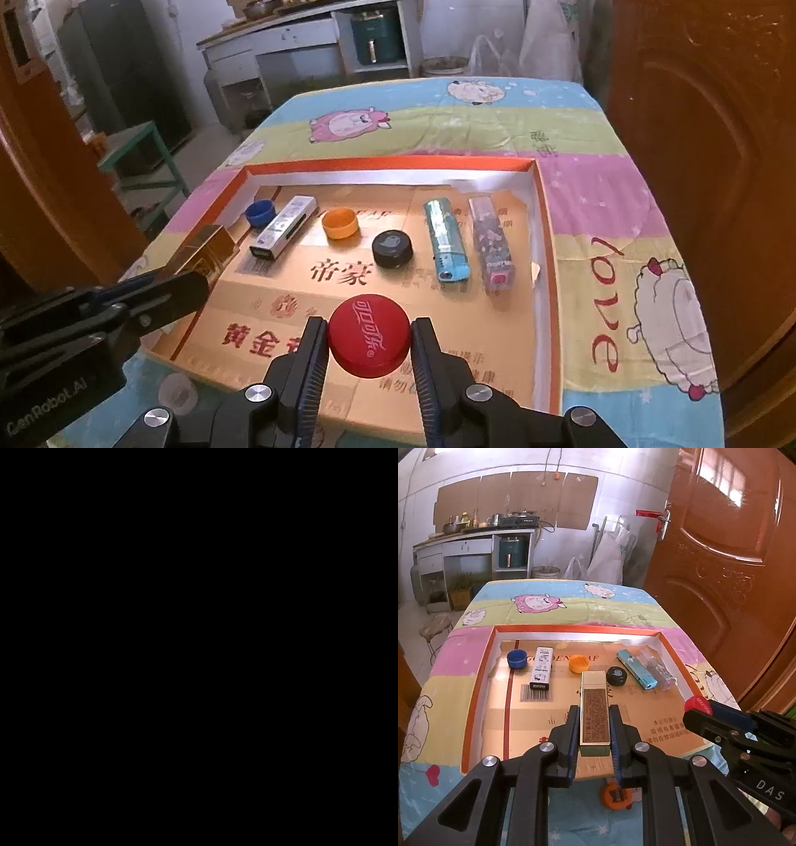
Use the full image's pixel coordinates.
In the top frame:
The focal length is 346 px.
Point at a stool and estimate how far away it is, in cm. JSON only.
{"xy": [129, 137], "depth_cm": 123.3}
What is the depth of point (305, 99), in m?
0.59
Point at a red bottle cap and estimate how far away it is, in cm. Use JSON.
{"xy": [368, 343], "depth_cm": 11.3}
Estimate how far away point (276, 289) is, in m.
0.26
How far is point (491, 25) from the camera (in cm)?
158.1
